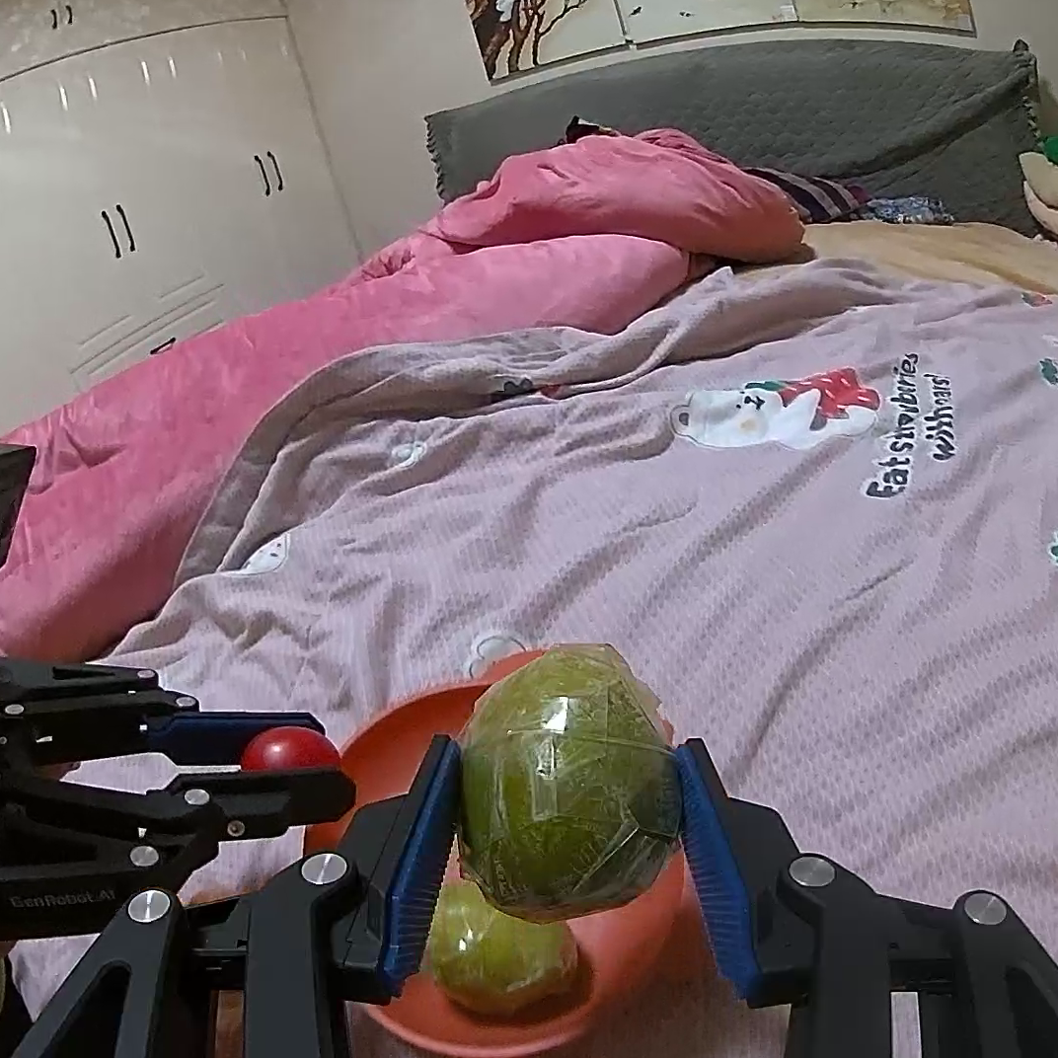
Q1. Does nudging the tomato at 274,749 toward the left edge of the picture mean closing in on the green fruit at 570,816 sideways? Answer in JSON.
A1. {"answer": "no"}

Q2. Sliding the green fruit at 570,816 away from the tomato at 274,749? Push it left or right, as the camera sees it? Answer in JSON.
A2. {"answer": "right"}

Q3. In a nearest-first ordering of the tomato at 274,749 and the green fruit at 570,816 by distance from the camera, would placing the green fruit at 570,816 first be wrong or correct? Answer in JSON.
A3. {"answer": "correct"}

